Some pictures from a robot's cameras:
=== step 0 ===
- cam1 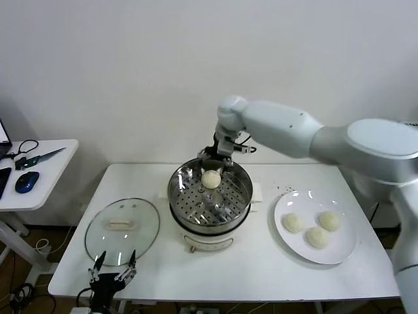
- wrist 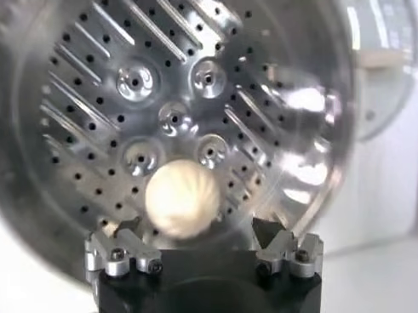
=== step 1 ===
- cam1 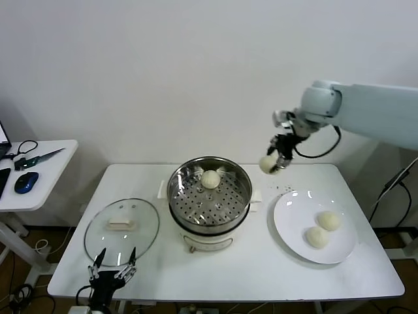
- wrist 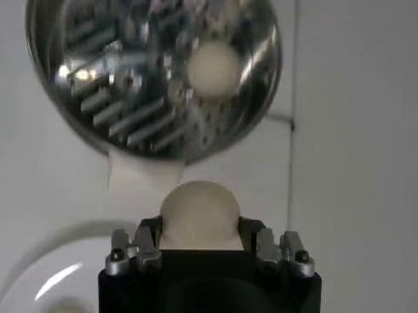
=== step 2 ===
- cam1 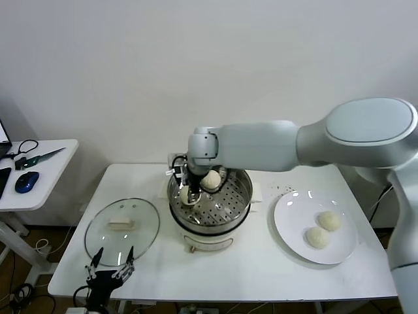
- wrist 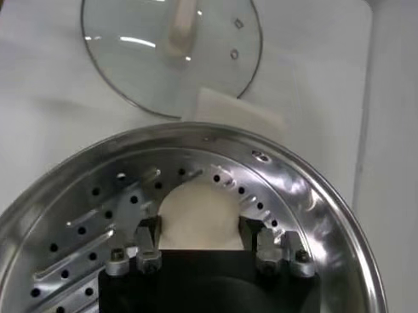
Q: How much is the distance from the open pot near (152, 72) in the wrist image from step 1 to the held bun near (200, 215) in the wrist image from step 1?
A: Roughly 0.257 metres in a straight line.
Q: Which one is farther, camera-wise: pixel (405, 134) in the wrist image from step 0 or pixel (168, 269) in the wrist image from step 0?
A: pixel (405, 134) in the wrist image from step 0
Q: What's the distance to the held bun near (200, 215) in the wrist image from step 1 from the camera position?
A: About 0.223 metres from the camera.
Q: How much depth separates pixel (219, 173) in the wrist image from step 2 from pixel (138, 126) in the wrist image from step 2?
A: Around 0.144 metres deeper.
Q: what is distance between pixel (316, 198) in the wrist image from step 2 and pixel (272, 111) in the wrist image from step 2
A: About 0.242 metres apart.
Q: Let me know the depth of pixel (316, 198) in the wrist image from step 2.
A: Pixel (316, 198) in the wrist image from step 2 sits about 0.246 metres away.
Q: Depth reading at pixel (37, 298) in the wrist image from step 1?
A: It's about 0.431 metres away.
